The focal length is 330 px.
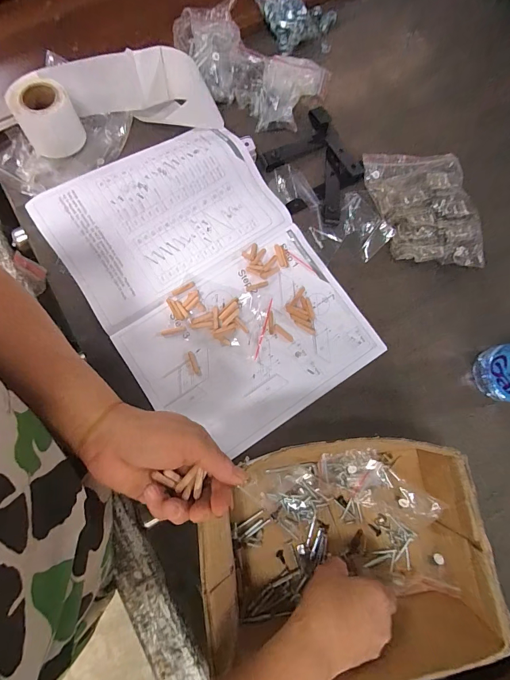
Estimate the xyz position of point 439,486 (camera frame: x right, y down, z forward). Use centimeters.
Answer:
(19.5, 15.5, 35.5)

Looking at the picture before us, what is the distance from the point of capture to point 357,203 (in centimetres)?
46.3

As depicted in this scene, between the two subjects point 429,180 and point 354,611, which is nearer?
point 354,611

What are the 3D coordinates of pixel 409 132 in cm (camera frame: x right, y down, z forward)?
(24.6, -33.1, 52.8)

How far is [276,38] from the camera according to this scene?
1.694ft

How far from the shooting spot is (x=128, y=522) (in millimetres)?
385

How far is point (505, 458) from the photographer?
1.352ft

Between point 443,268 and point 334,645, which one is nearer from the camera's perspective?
point 334,645

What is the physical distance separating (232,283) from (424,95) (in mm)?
458

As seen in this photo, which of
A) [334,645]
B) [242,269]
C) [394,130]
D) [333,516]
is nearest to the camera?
[334,645]

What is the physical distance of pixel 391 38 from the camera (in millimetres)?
552

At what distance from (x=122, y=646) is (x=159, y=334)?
1.39 metres

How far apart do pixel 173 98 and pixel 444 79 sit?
440mm

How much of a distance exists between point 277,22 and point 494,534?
2.501 ft

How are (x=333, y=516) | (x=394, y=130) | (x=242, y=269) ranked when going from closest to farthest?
1. (x=333, y=516)
2. (x=242, y=269)
3. (x=394, y=130)

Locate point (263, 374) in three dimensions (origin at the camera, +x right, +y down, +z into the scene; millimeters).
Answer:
(10, 43, 416)

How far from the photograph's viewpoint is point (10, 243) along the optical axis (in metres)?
0.45

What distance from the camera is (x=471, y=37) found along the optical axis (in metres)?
0.55

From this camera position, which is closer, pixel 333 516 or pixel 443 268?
pixel 333 516

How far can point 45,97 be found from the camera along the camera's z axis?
403 mm

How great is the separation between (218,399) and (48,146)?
1.369 ft

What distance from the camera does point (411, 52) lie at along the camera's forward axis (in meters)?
0.55

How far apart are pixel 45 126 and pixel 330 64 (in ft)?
1.45
